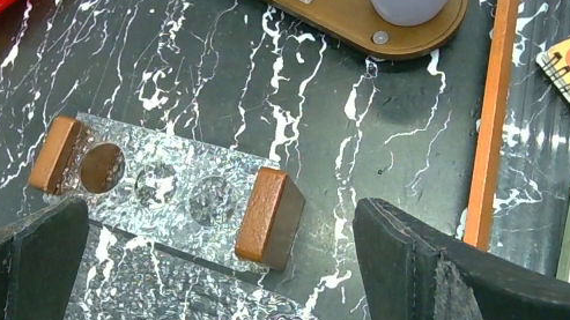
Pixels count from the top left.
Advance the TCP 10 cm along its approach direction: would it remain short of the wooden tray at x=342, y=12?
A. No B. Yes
B. Yes
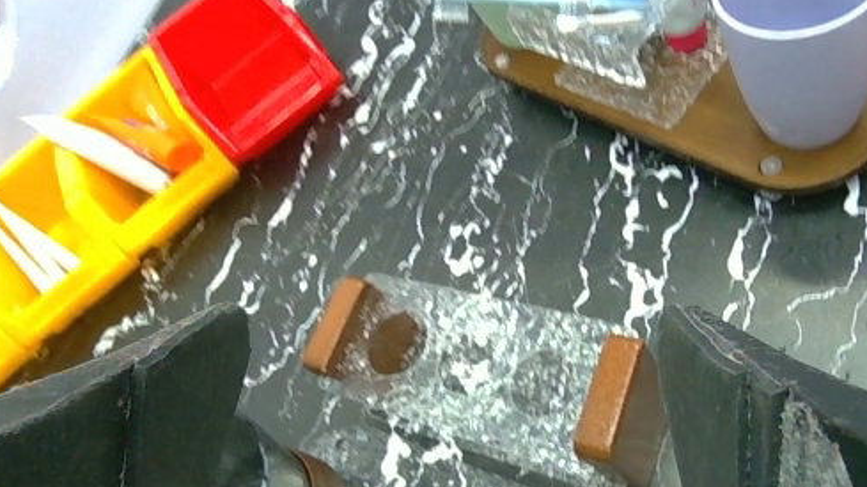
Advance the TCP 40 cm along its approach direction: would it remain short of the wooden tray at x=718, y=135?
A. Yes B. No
B. No
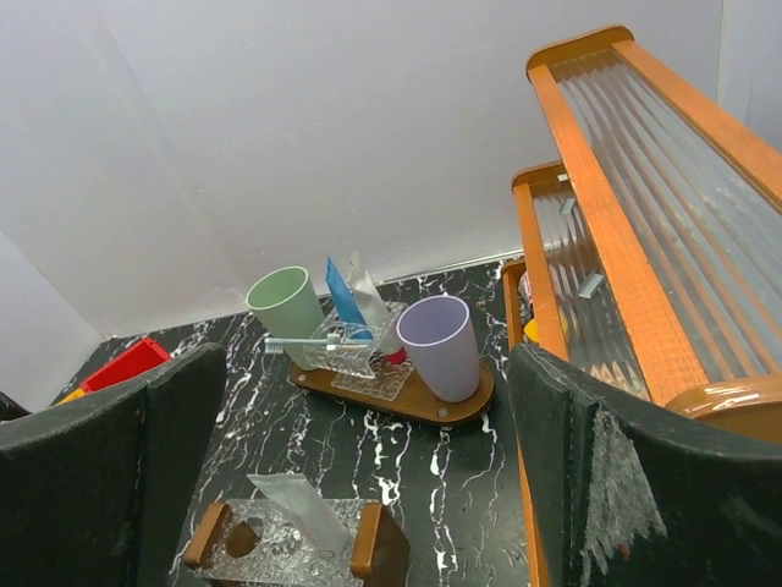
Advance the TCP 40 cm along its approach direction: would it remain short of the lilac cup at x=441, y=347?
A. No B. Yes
A. No
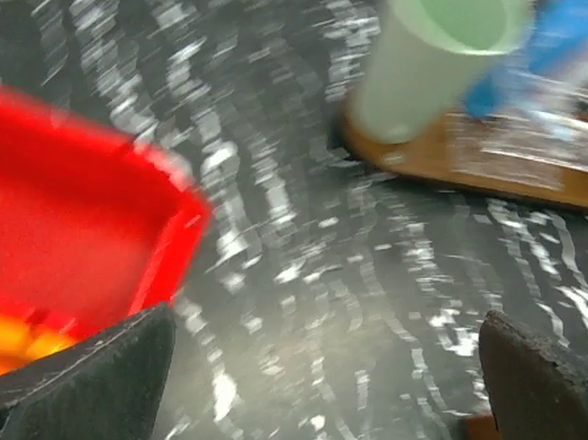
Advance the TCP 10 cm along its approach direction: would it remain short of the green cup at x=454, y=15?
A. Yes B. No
A. Yes
